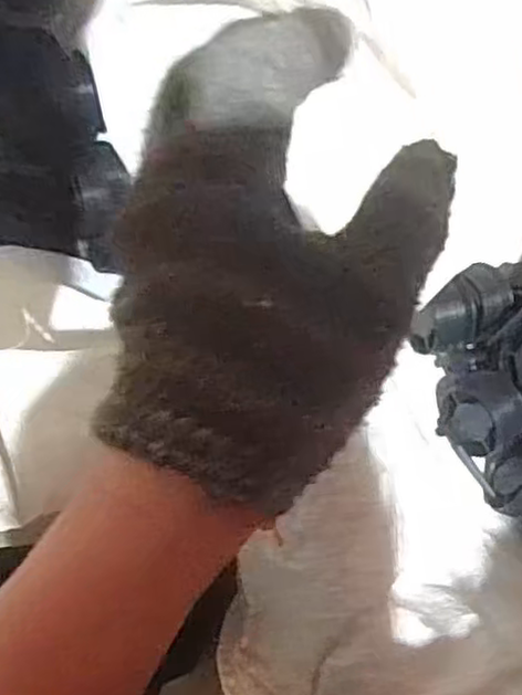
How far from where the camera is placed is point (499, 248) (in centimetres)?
64.3

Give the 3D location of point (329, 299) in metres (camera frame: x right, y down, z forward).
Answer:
(0.016, -0.010, 0.182)

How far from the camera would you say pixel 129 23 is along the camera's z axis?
0.547 meters

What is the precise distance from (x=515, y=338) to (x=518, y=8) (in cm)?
30.4

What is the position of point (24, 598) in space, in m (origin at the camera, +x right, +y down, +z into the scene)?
(-0.062, 0.067, 0.199)

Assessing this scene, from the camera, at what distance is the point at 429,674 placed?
0.403m

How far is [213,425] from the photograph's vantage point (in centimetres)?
17.6

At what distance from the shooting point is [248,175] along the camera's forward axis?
0.191 metres

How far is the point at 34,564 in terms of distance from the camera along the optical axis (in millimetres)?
202

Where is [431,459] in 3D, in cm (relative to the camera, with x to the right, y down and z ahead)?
(12.6, 8.4, 55.2)

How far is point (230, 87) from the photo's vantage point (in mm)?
203

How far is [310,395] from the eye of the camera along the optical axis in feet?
0.595

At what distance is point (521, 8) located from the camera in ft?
2.253
